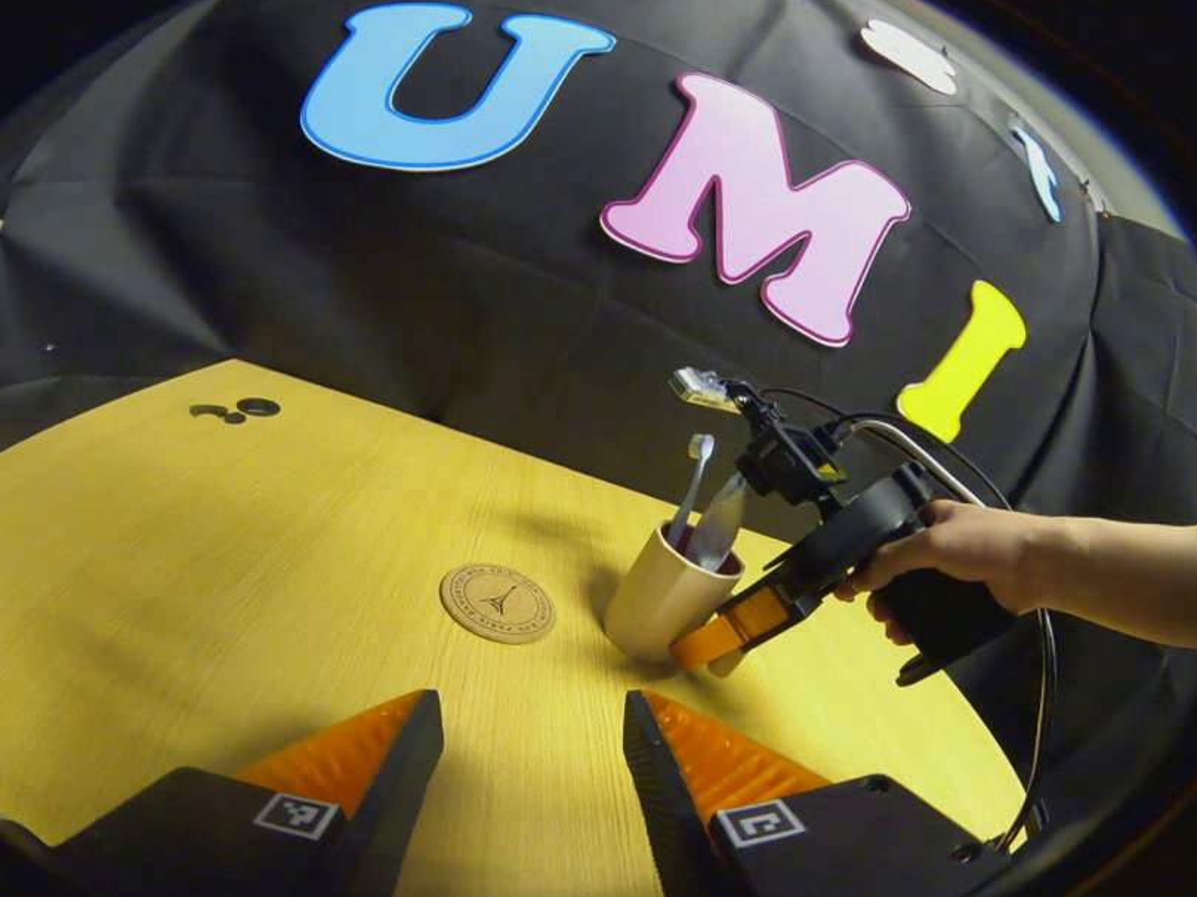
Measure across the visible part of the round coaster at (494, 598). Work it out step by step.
True size ~ 8.6 cm
Edges: (440, 584), (554, 622)
Size in pixels = sqrt((554 - 440)**2 + (622 - 584)**2) = 120 px
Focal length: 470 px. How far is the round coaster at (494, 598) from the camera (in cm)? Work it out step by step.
Distance = focal length * true size / size in pixels = 470 * 8.6 / 120 = 33.7 cm
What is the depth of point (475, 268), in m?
0.464
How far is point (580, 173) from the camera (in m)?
0.394
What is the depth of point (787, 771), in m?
0.086
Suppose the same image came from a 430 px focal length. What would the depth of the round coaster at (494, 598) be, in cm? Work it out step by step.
Distance = focal length * true size / size in pixels = 430 * 8.6 / 120 = 30.8 cm
